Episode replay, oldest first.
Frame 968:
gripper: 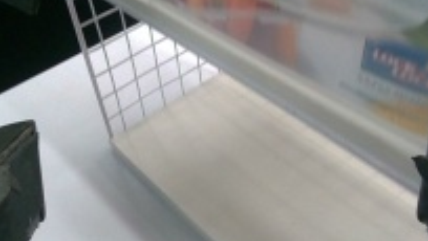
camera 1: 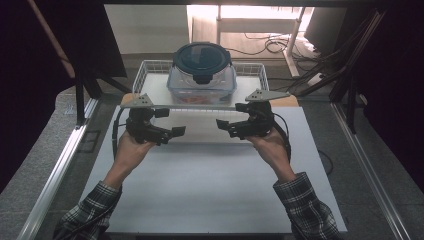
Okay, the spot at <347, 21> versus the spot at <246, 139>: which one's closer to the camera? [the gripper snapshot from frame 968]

the spot at <347, 21>

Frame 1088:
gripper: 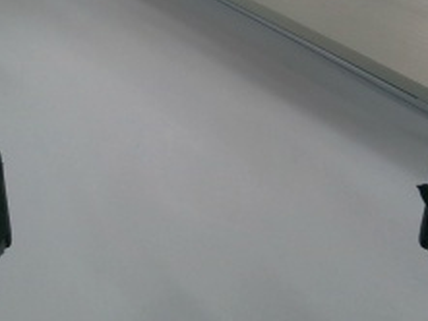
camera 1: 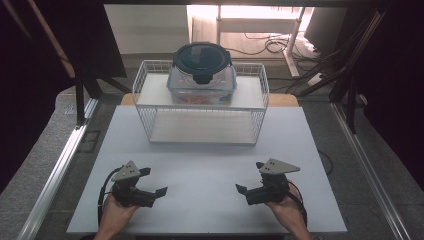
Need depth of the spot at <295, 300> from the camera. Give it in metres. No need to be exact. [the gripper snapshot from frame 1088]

0.19m

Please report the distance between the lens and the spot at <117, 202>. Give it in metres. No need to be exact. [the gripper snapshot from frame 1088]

0.21m

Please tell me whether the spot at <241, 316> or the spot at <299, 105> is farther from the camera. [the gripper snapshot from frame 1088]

the spot at <299, 105>

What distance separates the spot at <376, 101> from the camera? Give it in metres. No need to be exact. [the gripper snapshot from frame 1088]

0.26m

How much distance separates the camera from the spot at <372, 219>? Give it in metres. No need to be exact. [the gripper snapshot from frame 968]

0.36m

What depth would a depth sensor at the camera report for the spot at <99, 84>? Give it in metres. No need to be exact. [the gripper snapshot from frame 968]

0.53m

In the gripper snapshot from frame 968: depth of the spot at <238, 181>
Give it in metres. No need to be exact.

0.39m

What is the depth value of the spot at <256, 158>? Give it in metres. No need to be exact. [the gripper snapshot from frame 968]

0.41m

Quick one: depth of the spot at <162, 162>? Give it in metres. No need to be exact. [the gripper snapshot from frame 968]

0.42m

